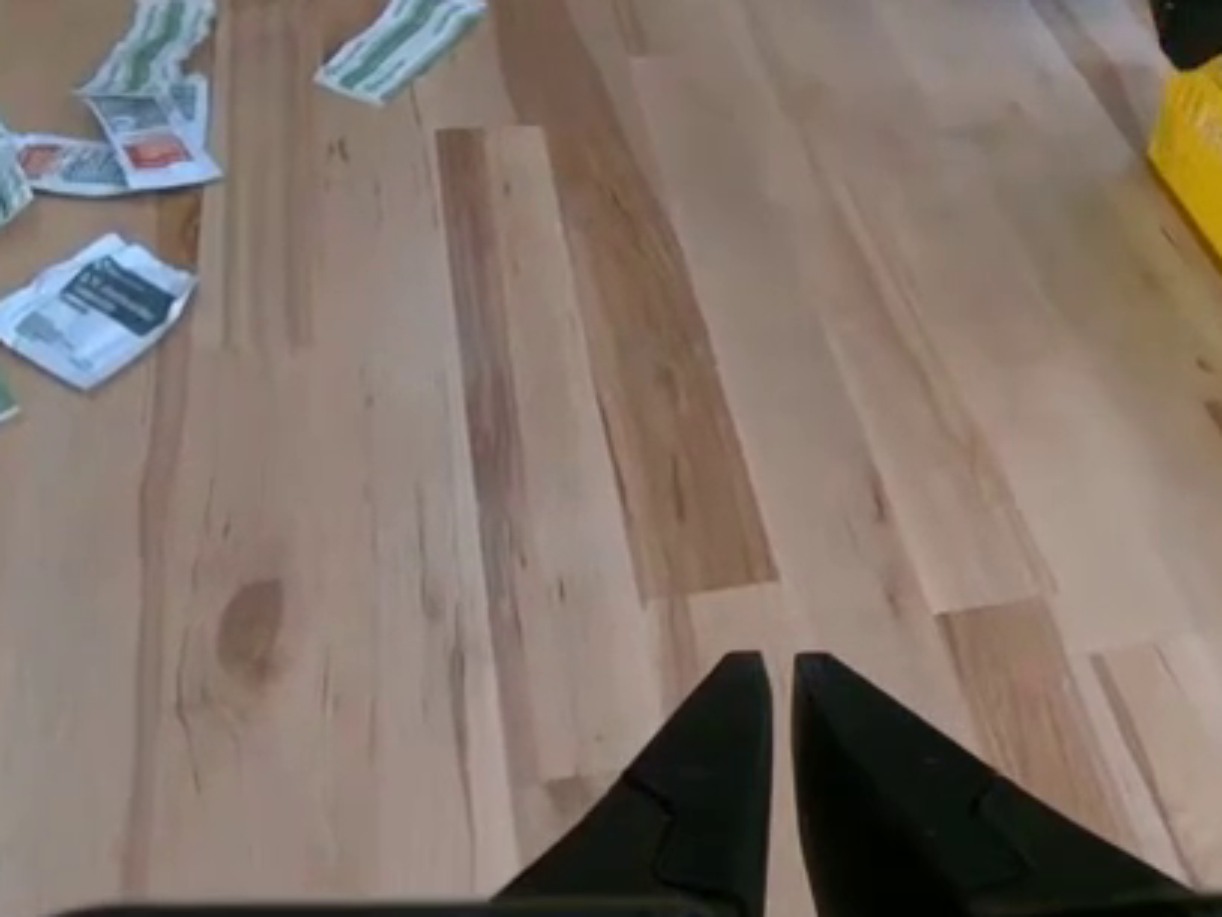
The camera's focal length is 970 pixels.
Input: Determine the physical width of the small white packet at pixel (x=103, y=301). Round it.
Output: Probably around 0.06 m.
